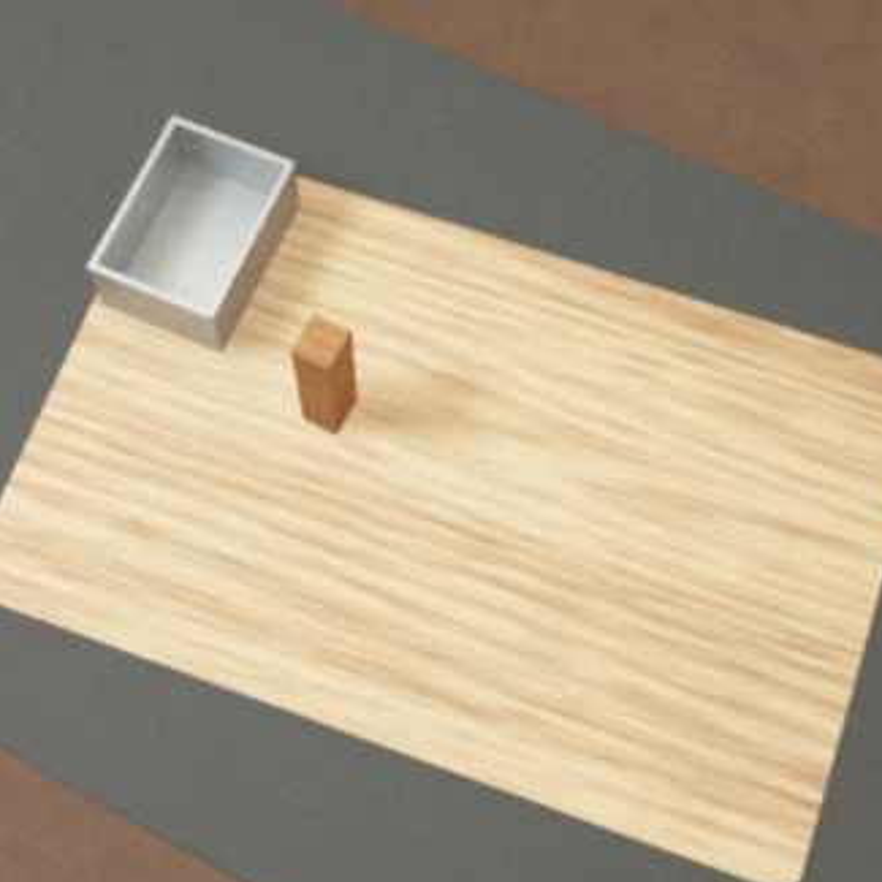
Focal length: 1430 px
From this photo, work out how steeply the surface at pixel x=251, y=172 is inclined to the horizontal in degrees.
around 89°
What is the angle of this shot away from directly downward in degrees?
around 21°
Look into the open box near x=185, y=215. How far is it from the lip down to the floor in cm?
around 5cm
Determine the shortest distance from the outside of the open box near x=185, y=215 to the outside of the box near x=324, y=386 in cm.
around 7cm
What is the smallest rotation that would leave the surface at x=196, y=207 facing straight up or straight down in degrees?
around 0°
